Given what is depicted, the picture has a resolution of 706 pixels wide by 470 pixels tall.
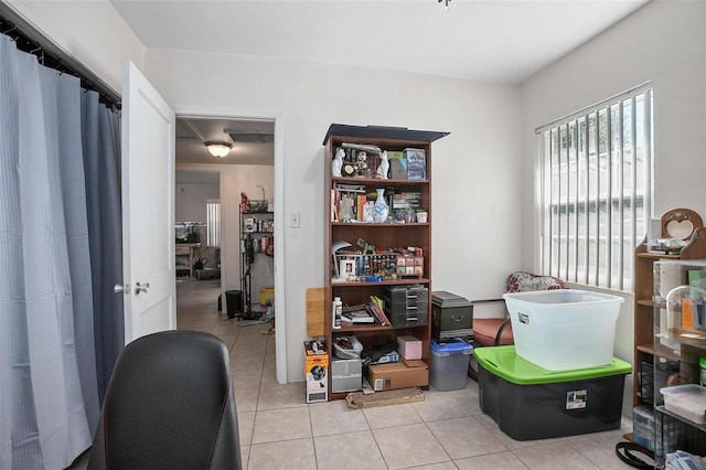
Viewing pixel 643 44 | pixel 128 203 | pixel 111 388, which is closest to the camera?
pixel 111 388

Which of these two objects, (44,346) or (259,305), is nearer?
(44,346)

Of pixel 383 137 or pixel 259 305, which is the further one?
pixel 259 305

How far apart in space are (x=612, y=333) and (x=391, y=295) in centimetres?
140

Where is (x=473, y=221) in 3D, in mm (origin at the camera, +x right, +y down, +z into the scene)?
(1140, -130, 3104)

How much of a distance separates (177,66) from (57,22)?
0.99m

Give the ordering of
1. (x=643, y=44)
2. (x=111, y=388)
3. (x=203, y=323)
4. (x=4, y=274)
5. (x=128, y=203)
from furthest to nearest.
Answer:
(x=203, y=323), (x=643, y=44), (x=128, y=203), (x=4, y=274), (x=111, y=388)

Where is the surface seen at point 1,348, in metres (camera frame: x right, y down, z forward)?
(-1.44, 0.46, 1.35)

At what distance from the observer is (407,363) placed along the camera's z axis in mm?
2592

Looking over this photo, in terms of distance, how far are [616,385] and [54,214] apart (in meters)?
3.24

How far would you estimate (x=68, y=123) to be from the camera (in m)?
1.71

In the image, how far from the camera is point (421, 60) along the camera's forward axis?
2.72 meters

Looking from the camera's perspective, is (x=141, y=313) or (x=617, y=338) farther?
(x=617, y=338)

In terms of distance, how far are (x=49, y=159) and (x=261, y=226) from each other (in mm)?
3751

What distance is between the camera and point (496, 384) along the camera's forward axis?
207cm

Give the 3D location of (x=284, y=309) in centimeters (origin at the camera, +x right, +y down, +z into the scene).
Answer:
(-56, 61, 269)

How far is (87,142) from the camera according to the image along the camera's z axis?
192cm

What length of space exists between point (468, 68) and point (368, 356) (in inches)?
102

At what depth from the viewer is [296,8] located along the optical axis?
209 centimetres

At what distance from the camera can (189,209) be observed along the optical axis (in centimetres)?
988

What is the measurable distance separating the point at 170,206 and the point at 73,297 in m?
0.92

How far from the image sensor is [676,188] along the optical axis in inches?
75.6

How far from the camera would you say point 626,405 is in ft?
7.30
